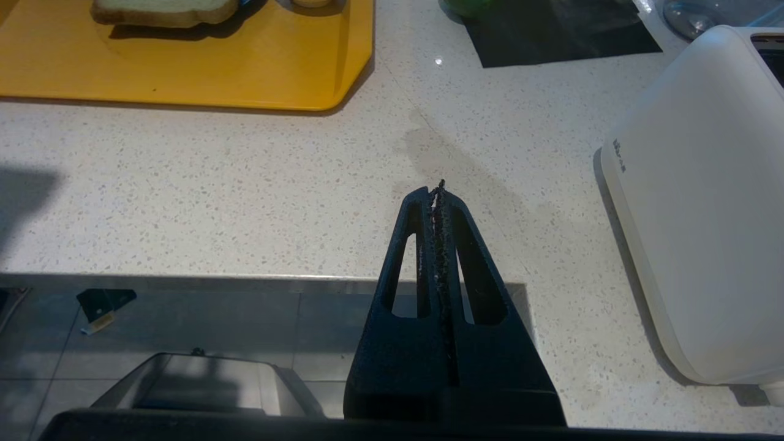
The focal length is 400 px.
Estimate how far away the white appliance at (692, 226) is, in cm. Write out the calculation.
True span ≈ 24.4 cm
Edges: (692, 42), (692, 380)
Span in the image = 380 - 42 = 338 px
Depth = focal length * true span / span in the image = 400 * 24.4 / 338 = 28.9 cm
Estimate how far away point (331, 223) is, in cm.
34.9
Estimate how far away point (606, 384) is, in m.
0.309
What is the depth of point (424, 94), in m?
0.432
